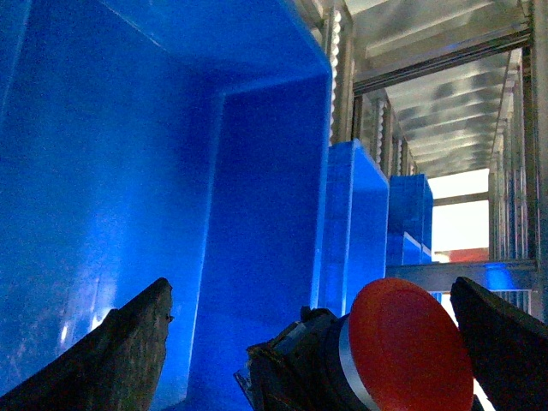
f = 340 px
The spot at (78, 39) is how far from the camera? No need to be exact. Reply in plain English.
Roughly 31 cm from the viewpoint.
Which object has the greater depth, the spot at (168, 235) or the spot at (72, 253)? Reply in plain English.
The spot at (168, 235) lies farther out.
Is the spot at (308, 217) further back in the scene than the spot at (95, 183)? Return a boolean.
true
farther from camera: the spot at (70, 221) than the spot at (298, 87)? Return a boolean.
false
